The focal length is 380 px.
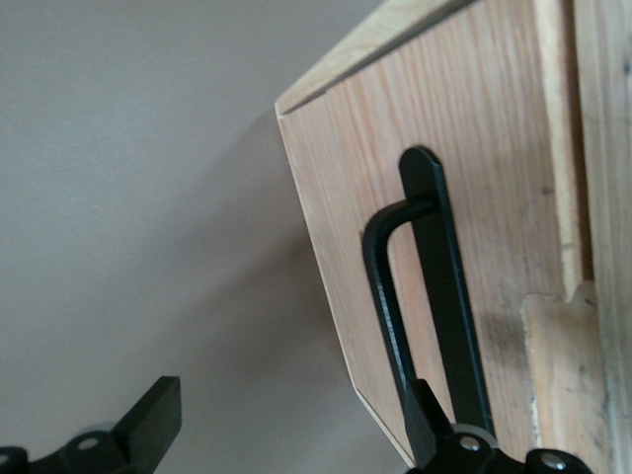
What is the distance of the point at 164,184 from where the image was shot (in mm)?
359

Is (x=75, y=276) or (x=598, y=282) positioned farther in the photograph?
(x=75, y=276)

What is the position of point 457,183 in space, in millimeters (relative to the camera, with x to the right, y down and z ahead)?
(49, -21, 135)

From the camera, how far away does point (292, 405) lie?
43.6cm

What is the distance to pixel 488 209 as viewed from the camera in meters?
0.125

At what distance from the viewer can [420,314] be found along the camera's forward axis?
0.184 m

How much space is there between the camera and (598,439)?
0.120 m

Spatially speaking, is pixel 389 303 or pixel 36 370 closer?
pixel 389 303

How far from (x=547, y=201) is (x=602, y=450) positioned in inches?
3.26

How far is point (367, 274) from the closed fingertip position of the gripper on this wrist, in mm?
51

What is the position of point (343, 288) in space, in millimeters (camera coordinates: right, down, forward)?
(21, 41, 337)

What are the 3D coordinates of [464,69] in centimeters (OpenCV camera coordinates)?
(4.4, -5.2, 11.5)

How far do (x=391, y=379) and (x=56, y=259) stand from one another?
12.08 inches

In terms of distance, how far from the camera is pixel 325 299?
0.429 meters

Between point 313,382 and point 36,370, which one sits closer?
point 36,370

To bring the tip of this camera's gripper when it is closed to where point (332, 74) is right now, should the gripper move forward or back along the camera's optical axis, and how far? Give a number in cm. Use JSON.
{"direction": "forward", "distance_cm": 3.7}

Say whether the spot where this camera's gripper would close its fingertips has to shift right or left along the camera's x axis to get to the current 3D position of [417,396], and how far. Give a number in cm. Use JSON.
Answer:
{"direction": "right", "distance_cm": 4.6}

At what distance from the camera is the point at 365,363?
1.132ft

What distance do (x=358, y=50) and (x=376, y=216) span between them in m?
0.074

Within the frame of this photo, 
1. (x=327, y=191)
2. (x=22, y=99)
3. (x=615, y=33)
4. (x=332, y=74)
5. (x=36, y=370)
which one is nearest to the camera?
(x=615, y=33)

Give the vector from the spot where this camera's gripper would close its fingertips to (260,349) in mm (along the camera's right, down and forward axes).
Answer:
(-51, 63, 250)

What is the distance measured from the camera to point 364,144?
196 mm

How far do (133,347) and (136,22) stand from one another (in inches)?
11.73

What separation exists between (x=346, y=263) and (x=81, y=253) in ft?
0.793

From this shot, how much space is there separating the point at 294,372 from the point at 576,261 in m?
0.369

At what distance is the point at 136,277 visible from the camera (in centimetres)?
36.4

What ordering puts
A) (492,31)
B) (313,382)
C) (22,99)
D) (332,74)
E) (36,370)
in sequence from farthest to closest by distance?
(313,382) → (36,370) → (22,99) → (332,74) → (492,31)
